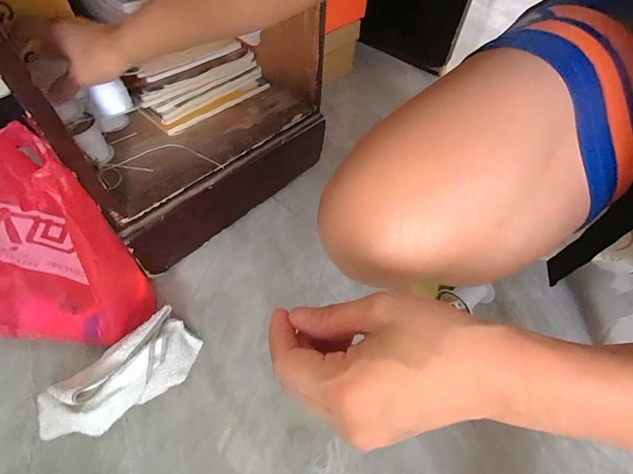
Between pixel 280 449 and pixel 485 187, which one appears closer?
pixel 485 187

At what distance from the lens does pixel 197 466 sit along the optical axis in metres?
0.39

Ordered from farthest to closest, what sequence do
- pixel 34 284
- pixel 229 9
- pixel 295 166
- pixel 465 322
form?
1. pixel 295 166
2. pixel 34 284
3. pixel 229 9
4. pixel 465 322

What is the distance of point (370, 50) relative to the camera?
3.009 ft

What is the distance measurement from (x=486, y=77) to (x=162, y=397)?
1.565 ft

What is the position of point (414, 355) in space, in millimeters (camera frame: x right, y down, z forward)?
(43, 52, 148)

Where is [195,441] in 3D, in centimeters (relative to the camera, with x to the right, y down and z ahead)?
(-14.5, 24.5, 40.2)

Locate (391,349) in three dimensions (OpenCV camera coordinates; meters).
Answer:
(0.034, 0.050, 0.150)

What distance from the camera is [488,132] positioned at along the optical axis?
210 millimetres

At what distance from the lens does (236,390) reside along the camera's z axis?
434 mm

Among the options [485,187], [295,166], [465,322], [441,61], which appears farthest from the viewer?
[441,61]

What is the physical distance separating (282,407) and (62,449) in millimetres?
254

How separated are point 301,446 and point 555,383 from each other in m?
0.34

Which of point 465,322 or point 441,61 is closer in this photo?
point 465,322

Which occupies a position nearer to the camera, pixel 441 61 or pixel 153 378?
pixel 153 378

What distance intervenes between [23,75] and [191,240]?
0.958ft

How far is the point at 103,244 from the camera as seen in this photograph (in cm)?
40.3

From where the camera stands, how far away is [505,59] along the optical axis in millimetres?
234

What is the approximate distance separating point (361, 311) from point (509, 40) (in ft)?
0.77

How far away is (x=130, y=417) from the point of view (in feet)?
1.33

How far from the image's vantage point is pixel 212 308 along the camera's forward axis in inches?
19.78

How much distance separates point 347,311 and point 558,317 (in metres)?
0.49

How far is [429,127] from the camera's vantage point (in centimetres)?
21.3
